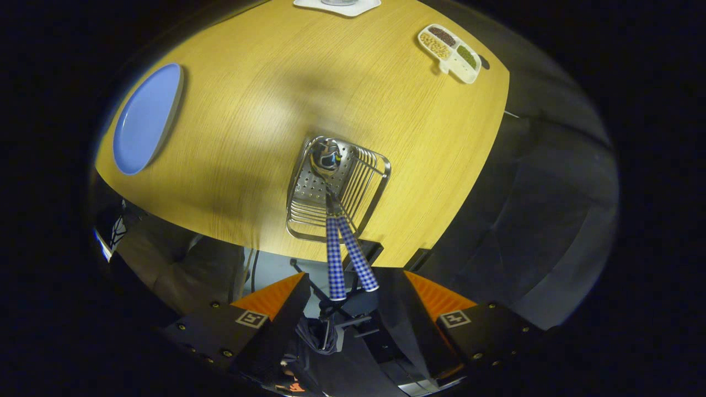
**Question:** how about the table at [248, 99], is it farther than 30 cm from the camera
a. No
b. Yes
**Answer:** a

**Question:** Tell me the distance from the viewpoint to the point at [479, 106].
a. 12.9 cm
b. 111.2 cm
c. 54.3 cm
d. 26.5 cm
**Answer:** d

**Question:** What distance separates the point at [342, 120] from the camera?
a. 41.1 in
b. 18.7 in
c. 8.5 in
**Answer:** c

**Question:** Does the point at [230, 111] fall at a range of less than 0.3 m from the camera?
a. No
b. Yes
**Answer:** b

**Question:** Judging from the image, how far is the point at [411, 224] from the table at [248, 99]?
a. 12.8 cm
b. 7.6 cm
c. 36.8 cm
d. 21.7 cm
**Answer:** c

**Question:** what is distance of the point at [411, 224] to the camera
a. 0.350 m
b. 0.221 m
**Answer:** a

